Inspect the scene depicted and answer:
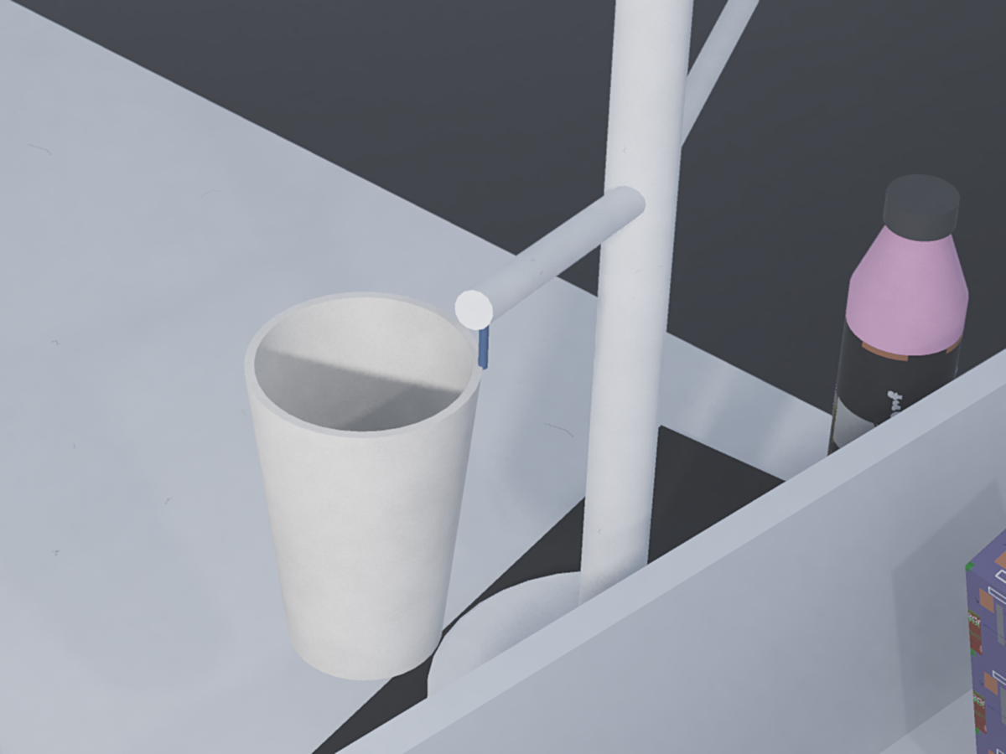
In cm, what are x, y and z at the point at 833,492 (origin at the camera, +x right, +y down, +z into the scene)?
(11.6, 4.0, 96.2)

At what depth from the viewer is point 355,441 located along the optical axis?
2.698 feet

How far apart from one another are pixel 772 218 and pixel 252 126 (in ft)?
4.075

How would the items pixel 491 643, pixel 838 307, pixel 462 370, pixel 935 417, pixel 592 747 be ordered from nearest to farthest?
pixel 462 370 < pixel 592 747 < pixel 935 417 < pixel 491 643 < pixel 838 307

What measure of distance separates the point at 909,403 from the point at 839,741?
0.556ft

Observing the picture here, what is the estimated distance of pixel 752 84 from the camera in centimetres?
281.5

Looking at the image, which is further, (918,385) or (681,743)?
(918,385)

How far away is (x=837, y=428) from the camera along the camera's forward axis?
1193 millimetres

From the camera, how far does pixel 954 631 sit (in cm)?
108.5

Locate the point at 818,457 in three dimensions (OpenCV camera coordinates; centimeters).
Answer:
(14.3, 3.6, 124.6)

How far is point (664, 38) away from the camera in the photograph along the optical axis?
90.2 centimetres

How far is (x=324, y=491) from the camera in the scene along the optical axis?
840mm

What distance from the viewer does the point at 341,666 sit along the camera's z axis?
0.896m

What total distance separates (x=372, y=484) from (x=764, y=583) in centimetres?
18.5

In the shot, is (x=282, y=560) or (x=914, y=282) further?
(x=914, y=282)

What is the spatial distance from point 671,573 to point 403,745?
120mm

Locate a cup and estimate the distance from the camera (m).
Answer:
(364, 488), 0.836 m

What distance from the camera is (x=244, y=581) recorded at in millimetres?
1170
